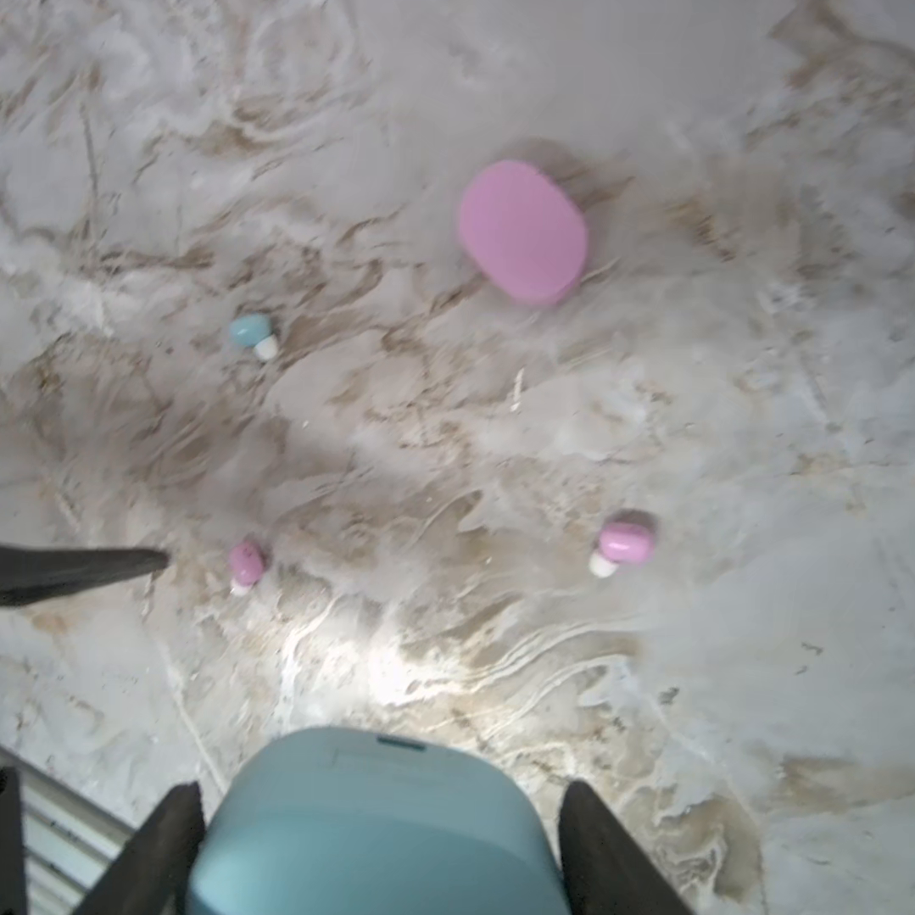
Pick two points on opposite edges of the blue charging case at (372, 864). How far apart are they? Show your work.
Real size ≈ 5.4 cm
Edge pixels: (195, 864), (557, 864)
Size in the image = 557 - 195 = 362 px
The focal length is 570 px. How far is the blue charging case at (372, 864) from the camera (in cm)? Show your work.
Depth = focal length * real size / size in the image = 570 * 5.4 / 362 = 8.5 cm
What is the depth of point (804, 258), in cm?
22.5
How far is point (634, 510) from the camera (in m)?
0.253
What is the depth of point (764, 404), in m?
0.233
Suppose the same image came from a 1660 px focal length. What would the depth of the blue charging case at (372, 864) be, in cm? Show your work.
Depth = focal length * real size / size in the image = 1660 * 5.4 / 362 = 24.8 cm
